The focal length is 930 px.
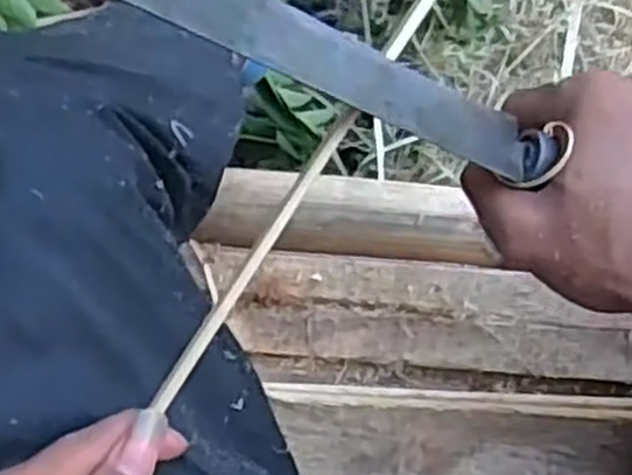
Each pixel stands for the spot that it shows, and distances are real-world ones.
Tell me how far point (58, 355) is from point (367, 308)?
0.680 feet

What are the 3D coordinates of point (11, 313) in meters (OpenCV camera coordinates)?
(-0.109, 0.027, 0.337)

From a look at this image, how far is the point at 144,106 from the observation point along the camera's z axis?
0.452 m

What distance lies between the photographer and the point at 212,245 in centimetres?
52.9

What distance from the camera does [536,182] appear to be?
32.3cm

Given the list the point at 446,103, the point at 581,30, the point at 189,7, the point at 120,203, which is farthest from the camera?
the point at 581,30

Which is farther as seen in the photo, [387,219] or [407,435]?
[387,219]

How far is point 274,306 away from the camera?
1.678 ft

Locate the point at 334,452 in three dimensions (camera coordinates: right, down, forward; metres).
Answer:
(0.008, 0.094, 0.407)

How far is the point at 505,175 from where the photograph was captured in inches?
12.92

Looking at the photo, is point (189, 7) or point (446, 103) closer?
point (189, 7)

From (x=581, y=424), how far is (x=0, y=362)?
0.234 metres

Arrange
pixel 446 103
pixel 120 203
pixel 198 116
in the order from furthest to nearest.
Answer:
pixel 198 116 > pixel 120 203 > pixel 446 103

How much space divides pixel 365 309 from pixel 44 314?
21.0 centimetres

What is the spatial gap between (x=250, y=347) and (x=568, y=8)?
708 millimetres

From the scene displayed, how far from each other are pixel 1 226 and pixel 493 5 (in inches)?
31.99

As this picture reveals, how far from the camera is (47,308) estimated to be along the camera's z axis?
33.9cm

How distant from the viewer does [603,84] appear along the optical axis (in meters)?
0.314

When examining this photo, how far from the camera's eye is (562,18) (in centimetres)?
104.9

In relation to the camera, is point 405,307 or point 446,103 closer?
point 446,103

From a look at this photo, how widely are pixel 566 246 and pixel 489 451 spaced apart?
4.71 inches

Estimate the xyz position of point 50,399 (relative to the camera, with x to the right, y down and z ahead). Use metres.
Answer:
(-0.095, 0.058, 0.336)

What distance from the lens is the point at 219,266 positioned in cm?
52.4
